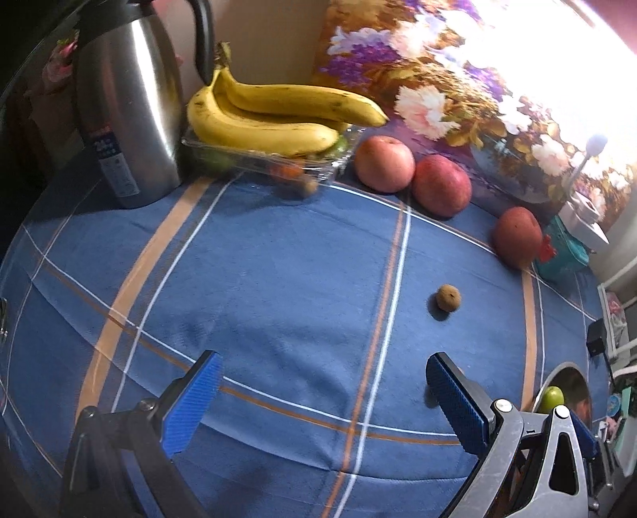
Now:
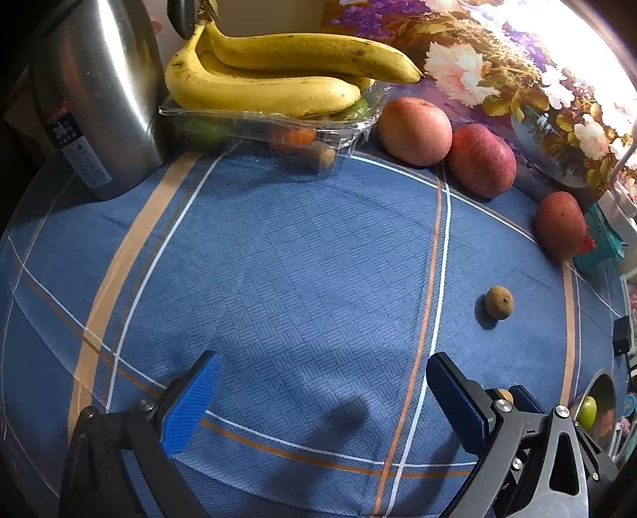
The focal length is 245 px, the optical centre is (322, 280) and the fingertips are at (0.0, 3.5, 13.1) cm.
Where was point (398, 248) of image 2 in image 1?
[363, 255]
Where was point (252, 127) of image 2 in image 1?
[255, 162]
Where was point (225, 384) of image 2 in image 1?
[227, 349]
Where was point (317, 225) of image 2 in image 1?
[301, 238]
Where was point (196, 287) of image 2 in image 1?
[208, 278]
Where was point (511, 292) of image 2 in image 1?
[458, 289]
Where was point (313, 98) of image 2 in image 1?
[301, 142]
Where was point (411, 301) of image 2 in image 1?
[371, 294]
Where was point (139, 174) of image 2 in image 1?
[162, 190]
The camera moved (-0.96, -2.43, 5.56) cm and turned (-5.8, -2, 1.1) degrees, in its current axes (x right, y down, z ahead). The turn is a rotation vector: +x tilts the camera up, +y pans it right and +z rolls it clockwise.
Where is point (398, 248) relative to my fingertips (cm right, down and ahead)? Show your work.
Same point in image 1: (363, 255)
Lens distortion: too large to triangulate
Estimated depth ≈ 17.2 cm
Right of the camera ≈ 5.6 cm
Down from the camera ≈ -2.4 cm
Offset = (right, down, depth) - fingertips = (5.6, -2.4, 17.2) - (0.0, 3.5, 13.1) = (5.6, -5.9, 4.1) cm
Is that point where the fingertips would close? no
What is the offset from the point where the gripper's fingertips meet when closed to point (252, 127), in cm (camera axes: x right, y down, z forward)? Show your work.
Same point in image 1: (255, 162)
Lens distortion: too large to triangulate
Estimated depth ≈ 15.2 cm
Right of the camera ≈ -5.2 cm
Down from the camera ≈ -11.5 cm
Offset = (right, down, depth) - fingertips = (-5.2, -11.5, 15.2) - (0.0, 3.5, 13.1) = (-5.2, -15.0, 2.1) cm
Is that point where the fingertips would close? no
